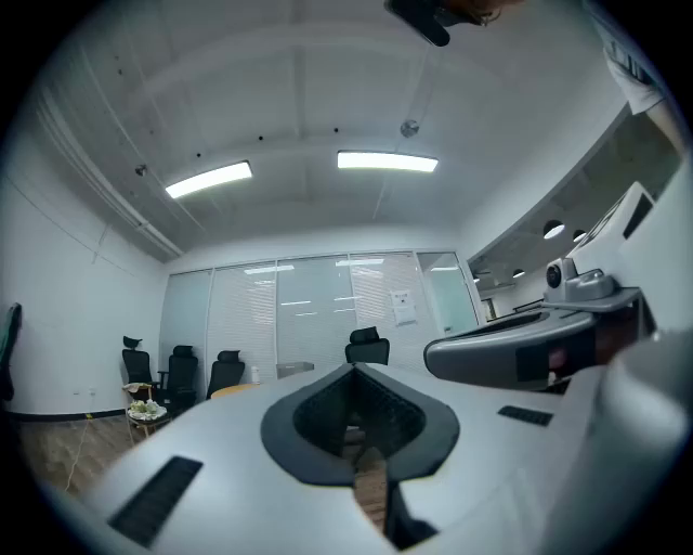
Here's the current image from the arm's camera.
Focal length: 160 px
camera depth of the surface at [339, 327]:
7 ft
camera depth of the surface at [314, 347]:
6 ft
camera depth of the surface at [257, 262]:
7 ft
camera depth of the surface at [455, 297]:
8 ft
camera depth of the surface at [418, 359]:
6 ft
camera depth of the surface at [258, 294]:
7 ft
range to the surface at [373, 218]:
9 ft
